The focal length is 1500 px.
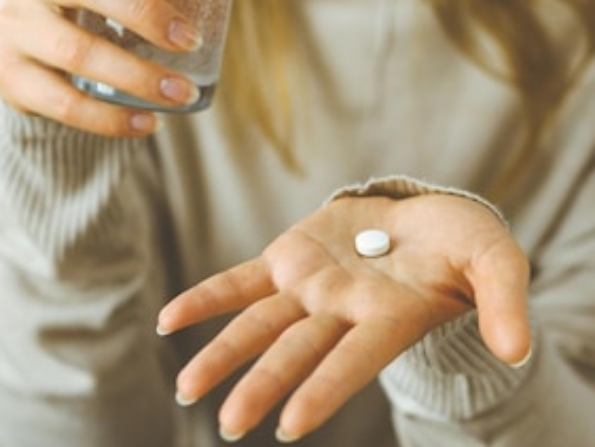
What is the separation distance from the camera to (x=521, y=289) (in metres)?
0.65

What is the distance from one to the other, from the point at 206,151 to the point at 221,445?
221 millimetres

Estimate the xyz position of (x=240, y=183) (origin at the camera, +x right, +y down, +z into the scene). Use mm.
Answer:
(-40, -28, 1044)

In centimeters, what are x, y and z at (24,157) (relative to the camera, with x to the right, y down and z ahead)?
(-15, -4, 85)

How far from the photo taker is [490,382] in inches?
31.5

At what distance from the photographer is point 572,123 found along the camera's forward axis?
1.02m

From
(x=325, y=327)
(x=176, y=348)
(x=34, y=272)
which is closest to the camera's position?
(x=325, y=327)

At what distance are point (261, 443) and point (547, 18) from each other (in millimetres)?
365

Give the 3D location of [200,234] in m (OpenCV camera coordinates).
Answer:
(-0.07, 0.01, 1.07)

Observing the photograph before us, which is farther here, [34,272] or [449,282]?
[34,272]

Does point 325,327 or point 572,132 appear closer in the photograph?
point 325,327

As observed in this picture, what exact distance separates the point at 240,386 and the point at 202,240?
17.8 inches

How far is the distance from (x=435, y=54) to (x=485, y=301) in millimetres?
412

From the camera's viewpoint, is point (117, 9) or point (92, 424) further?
point (92, 424)

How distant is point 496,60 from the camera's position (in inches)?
40.3

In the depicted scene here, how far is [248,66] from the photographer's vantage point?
3.35ft

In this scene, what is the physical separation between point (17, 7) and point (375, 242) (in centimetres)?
21

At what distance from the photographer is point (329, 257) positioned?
2.35 feet

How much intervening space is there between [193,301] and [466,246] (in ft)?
0.43

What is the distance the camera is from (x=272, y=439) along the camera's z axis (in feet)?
3.56

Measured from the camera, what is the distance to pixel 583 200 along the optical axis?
1.01 metres

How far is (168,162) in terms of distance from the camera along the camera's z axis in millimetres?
1049

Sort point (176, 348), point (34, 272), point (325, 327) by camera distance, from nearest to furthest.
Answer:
point (325, 327) < point (34, 272) < point (176, 348)
